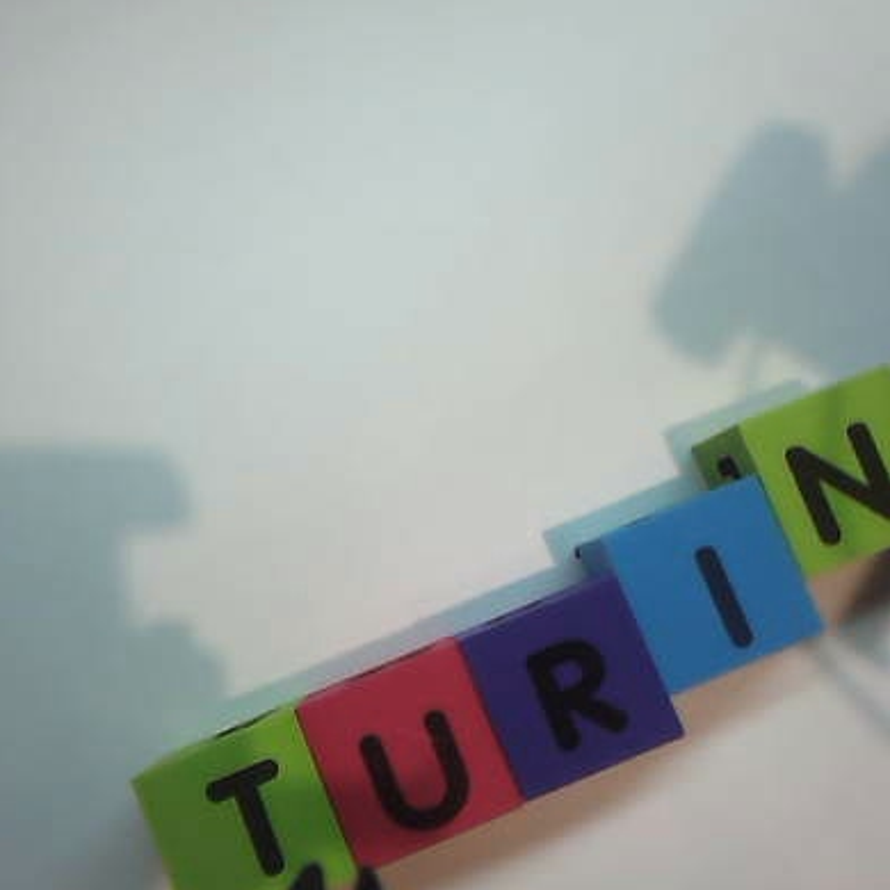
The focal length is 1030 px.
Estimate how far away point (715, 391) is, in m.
0.360
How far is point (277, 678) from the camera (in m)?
0.349
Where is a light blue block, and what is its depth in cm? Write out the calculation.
Location: (708, 576)
Edges: (667, 510), (734, 667)
Apparent size = √((734 - 667)² + (667 - 510)²) = 171 px
Real size ≈ 4.9 cm
Distance = focal length · real size / apparent size = 1030 · 4.9 / 171 = 29.5 cm
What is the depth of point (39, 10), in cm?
36.9
